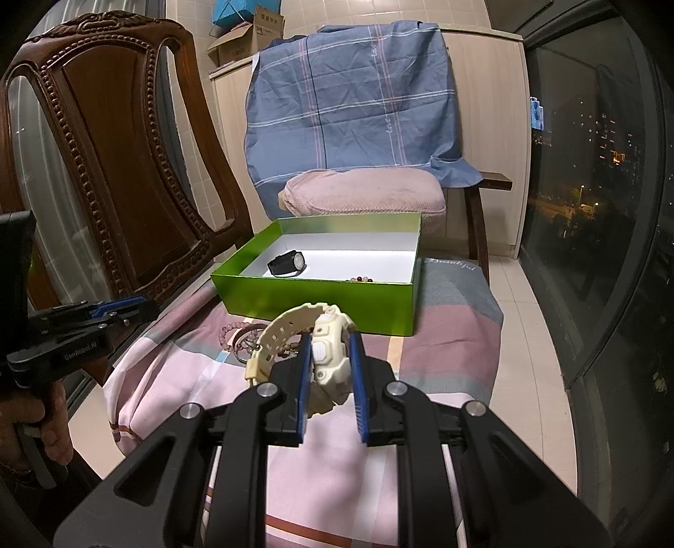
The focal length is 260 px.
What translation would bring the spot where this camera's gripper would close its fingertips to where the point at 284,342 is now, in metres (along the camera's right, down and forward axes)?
(-0.029, 0.002, 0.014)

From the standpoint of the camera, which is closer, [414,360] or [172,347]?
[414,360]

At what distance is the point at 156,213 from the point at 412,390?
0.401 meters

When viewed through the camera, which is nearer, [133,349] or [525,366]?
[133,349]

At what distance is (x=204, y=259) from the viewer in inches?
15.60

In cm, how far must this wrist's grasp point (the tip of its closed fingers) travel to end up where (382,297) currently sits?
14.1

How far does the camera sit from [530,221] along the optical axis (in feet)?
3.138

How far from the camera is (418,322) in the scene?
0.960ft

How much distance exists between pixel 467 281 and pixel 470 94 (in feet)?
3.094

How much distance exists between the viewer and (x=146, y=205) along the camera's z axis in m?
0.301

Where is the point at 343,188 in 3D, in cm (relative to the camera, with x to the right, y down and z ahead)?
(2.5, -20.1, 58.2)

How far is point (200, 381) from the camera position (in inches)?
10.46

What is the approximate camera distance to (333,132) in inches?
39.41

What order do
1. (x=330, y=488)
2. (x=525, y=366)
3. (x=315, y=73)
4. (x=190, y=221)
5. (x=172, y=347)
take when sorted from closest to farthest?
1. (x=330, y=488)
2. (x=172, y=347)
3. (x=190, y=221)
4. (x=525, y=366)
5. (x=315, y=73)

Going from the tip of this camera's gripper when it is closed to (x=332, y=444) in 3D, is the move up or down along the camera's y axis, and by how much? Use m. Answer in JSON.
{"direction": "down", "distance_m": 0.111}

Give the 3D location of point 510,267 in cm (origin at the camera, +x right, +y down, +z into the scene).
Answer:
(87.3, -3.3, 105.5)

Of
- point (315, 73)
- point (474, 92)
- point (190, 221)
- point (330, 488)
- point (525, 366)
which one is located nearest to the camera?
point (330, 488)

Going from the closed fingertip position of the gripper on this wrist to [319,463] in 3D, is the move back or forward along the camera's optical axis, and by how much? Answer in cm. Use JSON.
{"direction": "forward", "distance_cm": 4.5}

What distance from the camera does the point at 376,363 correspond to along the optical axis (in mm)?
97

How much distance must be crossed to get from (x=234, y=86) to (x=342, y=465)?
5.137 feet

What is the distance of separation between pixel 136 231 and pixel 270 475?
0.345m

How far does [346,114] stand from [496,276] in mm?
981

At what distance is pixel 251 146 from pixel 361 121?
1.647 feet

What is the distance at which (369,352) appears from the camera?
274 millimetres

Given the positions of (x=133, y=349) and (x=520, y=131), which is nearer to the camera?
(x=133, y=349)

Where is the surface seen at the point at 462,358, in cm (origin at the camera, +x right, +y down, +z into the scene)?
(13.5, 8.7, 23.6)

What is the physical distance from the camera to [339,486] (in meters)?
0.155
